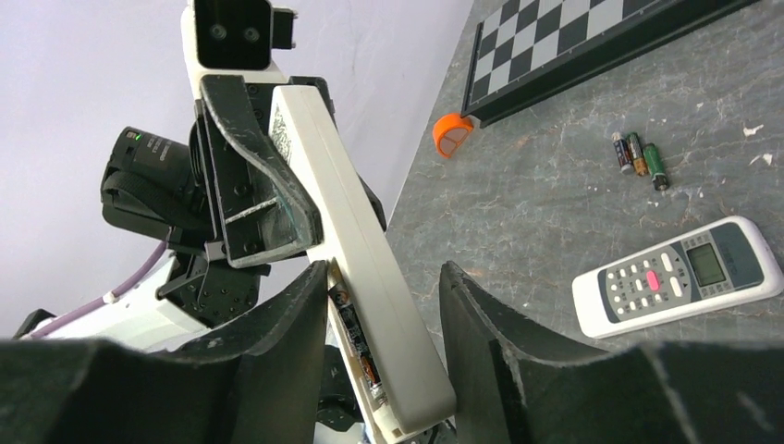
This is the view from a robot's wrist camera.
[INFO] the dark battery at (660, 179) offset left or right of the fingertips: right: 22 centimeters
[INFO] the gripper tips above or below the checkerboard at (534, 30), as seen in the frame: below
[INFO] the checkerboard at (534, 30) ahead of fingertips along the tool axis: 39 centimeters
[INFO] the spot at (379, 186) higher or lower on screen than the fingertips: higher
